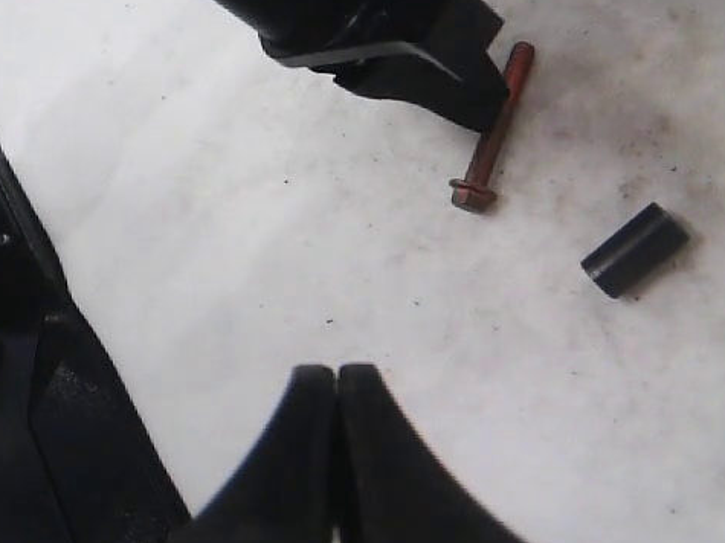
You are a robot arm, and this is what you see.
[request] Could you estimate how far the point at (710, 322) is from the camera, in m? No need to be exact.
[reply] 0.26
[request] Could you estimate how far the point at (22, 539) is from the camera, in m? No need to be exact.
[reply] 0.45
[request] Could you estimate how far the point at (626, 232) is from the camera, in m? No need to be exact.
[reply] 0.27
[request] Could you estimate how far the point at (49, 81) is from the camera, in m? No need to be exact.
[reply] 0.52
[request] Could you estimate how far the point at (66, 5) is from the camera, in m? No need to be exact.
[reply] 0.53
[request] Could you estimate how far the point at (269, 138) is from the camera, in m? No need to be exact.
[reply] 0.39
